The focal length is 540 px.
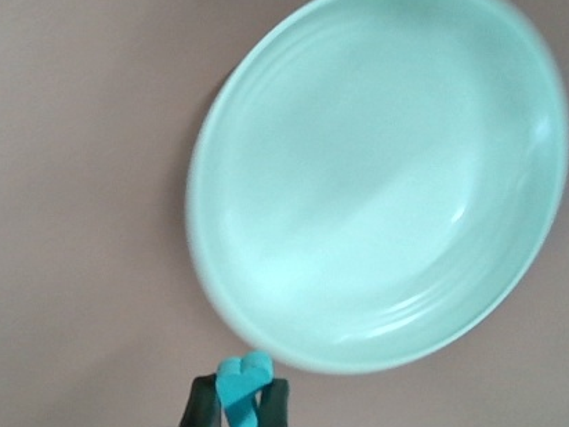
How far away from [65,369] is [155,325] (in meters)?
0.051

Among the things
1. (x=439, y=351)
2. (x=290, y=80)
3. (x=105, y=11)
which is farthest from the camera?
(x=439, y=351)

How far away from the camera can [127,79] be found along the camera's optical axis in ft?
0.762

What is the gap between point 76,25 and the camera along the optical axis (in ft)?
0.721

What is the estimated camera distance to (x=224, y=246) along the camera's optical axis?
0.259 metres

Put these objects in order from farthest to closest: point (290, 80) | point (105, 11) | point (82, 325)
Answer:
point (82, 325), point (290, 80), point (105, 11)

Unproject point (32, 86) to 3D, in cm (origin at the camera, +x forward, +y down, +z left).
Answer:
(22.3, -5.4, 10.6)

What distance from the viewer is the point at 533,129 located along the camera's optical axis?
0.278 meters

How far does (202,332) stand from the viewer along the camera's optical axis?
0.941 feet

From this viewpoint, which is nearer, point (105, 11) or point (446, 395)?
point (105, 11)

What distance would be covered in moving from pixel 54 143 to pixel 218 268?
93mm

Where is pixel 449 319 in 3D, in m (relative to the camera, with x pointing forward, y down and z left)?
(0.308, 0.061, -0.095)

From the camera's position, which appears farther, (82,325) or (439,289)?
(439,289)

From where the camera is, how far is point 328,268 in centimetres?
28.8

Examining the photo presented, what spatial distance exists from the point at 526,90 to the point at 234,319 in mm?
186

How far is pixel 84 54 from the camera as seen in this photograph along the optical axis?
0.736 feet

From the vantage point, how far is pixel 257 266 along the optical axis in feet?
0.896

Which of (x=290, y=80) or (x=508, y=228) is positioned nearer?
(x=290, y=80)

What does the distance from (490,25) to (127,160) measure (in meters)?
0.180

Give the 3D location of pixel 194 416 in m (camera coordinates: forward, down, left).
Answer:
(0.134, 0.051, 0.023)

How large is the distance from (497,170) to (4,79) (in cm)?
24.5

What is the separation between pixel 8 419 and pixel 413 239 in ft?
0.772

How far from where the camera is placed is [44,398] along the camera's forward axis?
275mm
